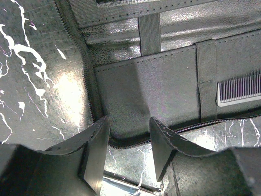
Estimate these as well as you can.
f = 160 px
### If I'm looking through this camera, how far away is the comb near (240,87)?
That's 16.0 centimeters.

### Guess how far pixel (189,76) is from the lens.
Maybe 15.0 centimeters.

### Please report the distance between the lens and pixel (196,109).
Depth: 16.5 centimeters.

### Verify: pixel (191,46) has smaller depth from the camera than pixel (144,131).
yes

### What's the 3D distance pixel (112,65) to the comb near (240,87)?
Roughly 13.1 centimeters.

